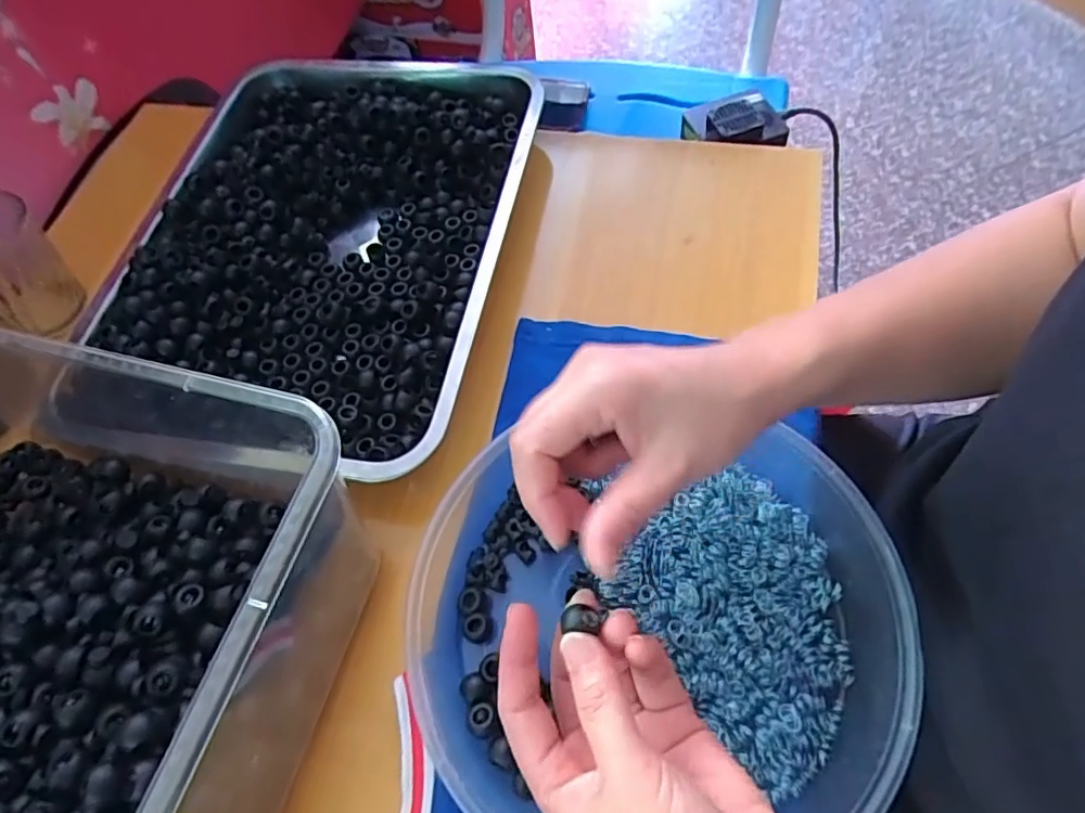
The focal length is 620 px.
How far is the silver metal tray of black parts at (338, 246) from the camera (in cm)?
45.4
